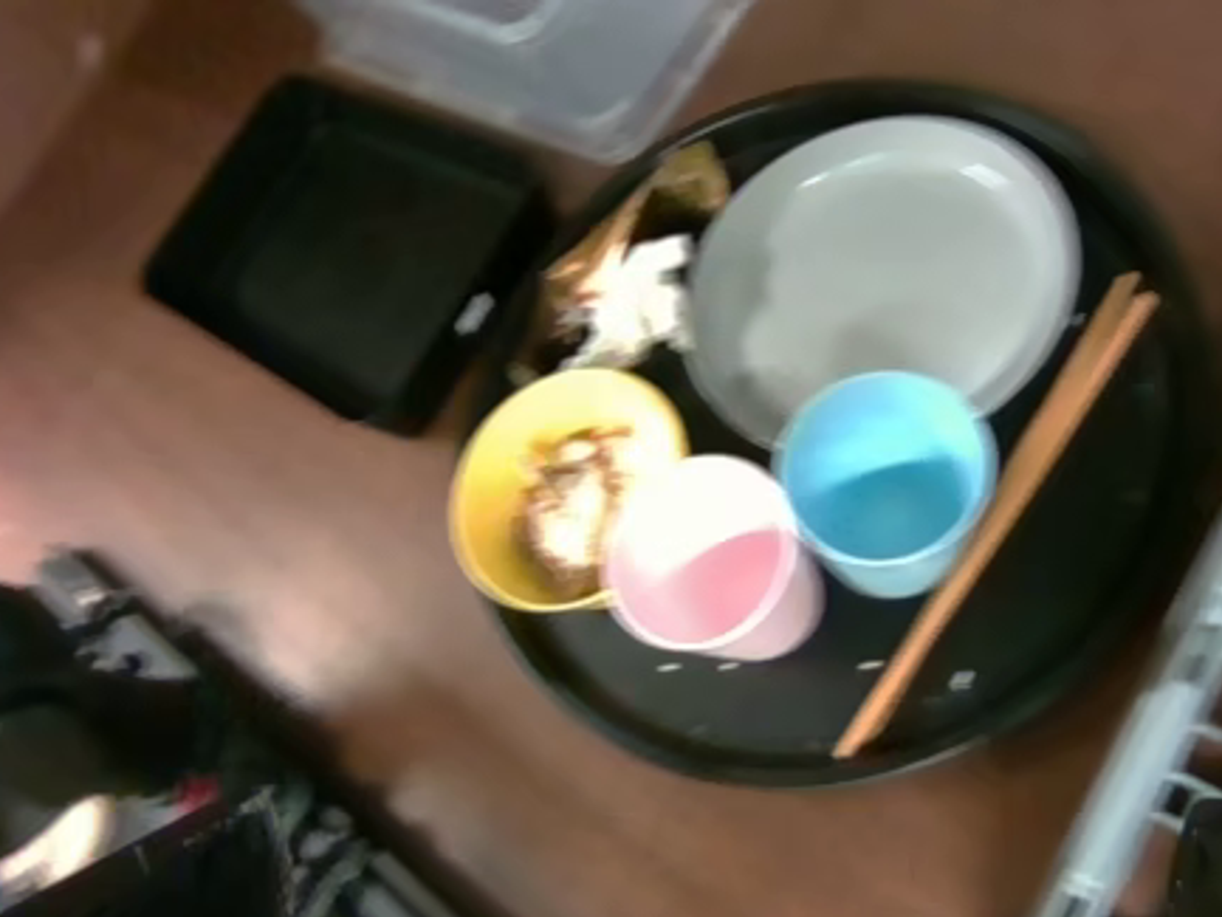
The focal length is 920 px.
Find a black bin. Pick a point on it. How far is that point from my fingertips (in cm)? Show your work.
Where the fingertips would meet: at (715, 841), depth ≈ 9.5 cm
Black bin: at (345, 244), depth ≈ 61.4 cm
Ahead = object depth - fingertip depth = 61.4 - 9.5 = 51.9 cm
Right of the fingertips ≈ -25.0 cm
Down from the fingertips ≈ -21.1 cm
Straight-line distance = sqrt(ahead^2 + right^2 + down^2) = sqrt(51.9^2 + (-25.0)^2 + (-21.1)^2) = 61.3 cm
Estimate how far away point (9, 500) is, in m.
0.65
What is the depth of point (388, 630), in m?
0.50
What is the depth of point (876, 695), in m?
0.39
